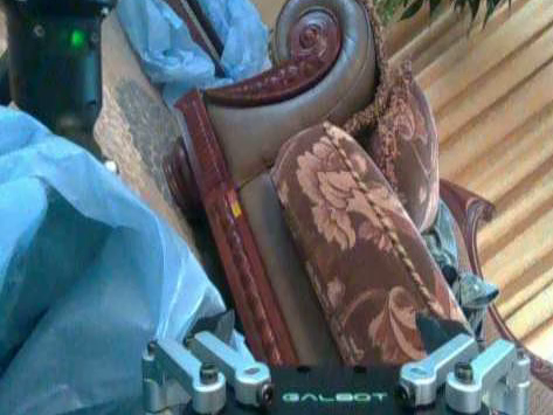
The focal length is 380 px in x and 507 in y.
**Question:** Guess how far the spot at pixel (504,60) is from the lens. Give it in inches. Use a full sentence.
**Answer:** Along the camera's viewing axis, the spot at pixel (504,60) is 89.3 in out.

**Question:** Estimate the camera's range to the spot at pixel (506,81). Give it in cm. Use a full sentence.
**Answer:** Seen from the camera, the spot at pixel (506,81) lies at a depth of 223.1 cm.

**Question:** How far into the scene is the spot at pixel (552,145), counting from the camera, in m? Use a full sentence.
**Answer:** Looking through the camera, the spot at pixel (552,145) is about 2.049 m away.

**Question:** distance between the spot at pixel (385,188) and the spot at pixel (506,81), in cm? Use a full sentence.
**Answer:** The Euclidean distance from the spot at pixel (385,188) to the spot at pixel (506,81) measures 197.6 cm.

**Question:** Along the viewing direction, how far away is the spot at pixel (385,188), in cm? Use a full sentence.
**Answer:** The camera is separated from the spot at pixel (385,188) by 76.4 cm.

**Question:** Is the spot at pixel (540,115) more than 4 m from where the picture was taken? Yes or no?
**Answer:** no

